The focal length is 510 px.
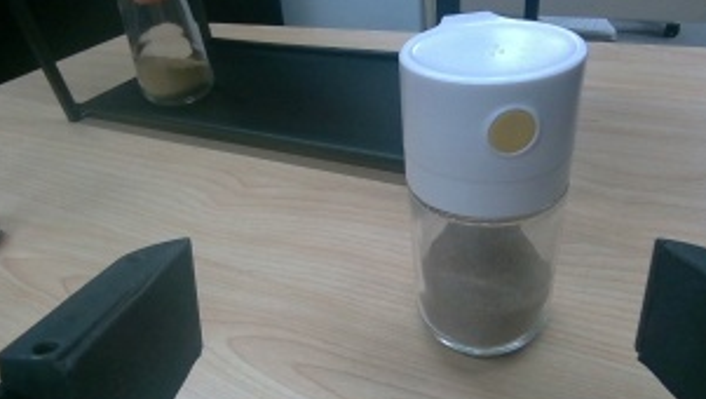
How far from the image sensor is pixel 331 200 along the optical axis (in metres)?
0.378

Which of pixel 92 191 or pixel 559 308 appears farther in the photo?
pixel 92 191

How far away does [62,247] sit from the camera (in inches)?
14.24

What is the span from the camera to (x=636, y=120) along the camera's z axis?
424 millimetres

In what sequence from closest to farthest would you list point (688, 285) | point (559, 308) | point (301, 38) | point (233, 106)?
point (688, 285) < point (559, 308) < point (233, 106) < point (301, 38)

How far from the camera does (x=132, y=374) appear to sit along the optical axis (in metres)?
0.072

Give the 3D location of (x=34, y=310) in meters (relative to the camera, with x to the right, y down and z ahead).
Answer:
(-0.190, 0.067, 0.308)

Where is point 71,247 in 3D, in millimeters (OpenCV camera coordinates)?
(-195, 34, 360)

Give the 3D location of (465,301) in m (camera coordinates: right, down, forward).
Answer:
(0.051, 0.046, 0.225)

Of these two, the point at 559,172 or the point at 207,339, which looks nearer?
the point at 559,172

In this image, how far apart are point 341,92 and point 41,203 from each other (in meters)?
0.277

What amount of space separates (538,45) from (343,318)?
0.171 metres

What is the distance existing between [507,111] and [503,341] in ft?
0.392

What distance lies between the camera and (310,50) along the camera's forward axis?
0.618 metres

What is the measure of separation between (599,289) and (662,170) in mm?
143

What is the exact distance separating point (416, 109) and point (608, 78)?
15.38 inches

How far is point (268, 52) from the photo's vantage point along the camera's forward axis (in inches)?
25.43

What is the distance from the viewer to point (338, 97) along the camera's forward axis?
1.638ft

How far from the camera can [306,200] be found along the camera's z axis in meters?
0.382

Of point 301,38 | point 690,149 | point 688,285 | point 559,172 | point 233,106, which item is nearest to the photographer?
point 688,285

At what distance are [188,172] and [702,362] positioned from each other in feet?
1.337

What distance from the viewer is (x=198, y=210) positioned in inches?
15.14
